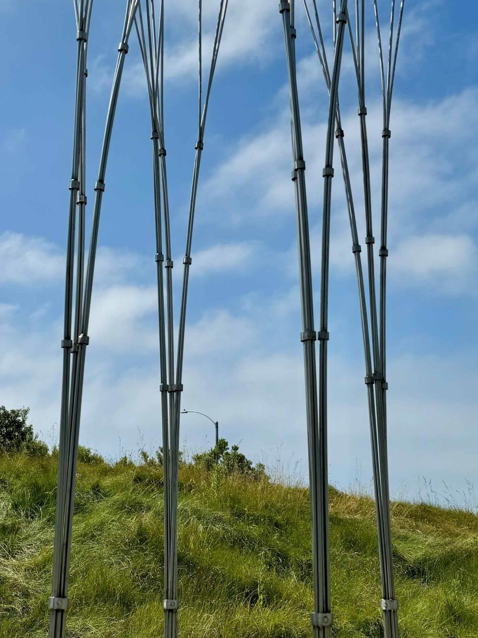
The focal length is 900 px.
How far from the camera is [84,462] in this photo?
8682 mm

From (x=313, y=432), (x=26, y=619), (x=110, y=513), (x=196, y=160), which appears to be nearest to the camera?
(x=313, y=432)

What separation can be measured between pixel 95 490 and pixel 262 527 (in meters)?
1.42

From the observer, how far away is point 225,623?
560 cm

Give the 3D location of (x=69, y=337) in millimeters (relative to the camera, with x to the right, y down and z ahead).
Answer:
(-551, 58, 2908)

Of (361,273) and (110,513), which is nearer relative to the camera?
(361,273)

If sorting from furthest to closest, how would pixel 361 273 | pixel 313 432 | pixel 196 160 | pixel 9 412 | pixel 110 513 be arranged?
pixel 9 412
pixel 110 513
pixel 196 160
pixel 361 273
pixel 313 432

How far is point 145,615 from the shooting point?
5.68m

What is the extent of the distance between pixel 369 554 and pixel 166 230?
14.4 feet

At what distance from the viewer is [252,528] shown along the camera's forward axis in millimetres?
6974

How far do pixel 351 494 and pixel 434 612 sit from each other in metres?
2.83

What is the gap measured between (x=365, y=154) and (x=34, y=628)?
3866 millimetres

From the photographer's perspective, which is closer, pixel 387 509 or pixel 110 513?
pixel 387 509

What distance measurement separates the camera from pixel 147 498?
722 cm

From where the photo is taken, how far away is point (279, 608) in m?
5.94

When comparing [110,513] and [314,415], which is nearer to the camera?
[314,415]

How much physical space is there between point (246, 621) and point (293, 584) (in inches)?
28.6

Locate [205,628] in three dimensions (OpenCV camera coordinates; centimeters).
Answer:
(-20, 184, 551)

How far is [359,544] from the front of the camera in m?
7.21

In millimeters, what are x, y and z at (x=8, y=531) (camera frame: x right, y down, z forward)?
(-1702, 1555, 6678)

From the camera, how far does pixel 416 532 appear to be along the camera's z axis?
773 centimetres

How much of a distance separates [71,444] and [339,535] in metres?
4.82

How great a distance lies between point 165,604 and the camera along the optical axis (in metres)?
3.15
